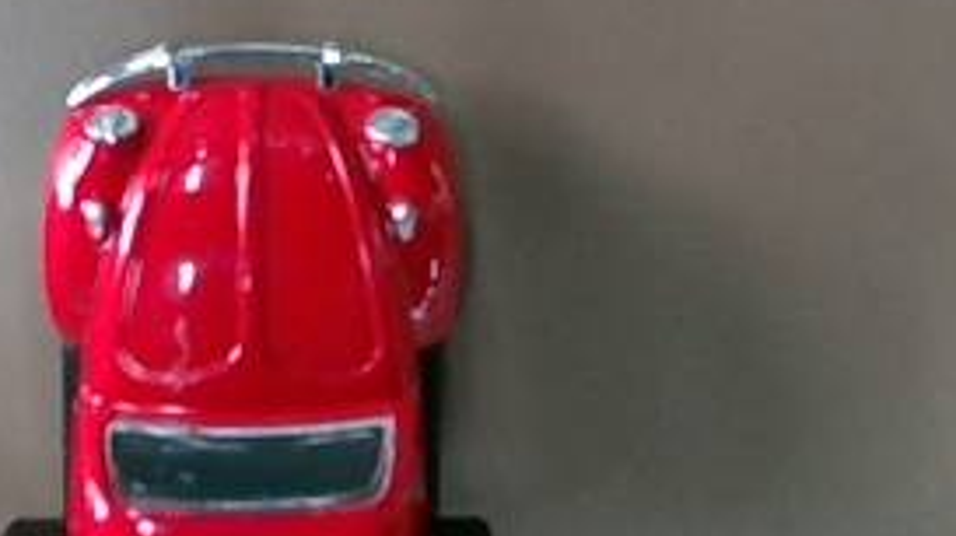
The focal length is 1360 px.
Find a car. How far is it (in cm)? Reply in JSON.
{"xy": [253, 201], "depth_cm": 13.4}
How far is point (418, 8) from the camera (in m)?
0.161
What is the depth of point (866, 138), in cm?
16.5
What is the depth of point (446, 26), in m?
0.161
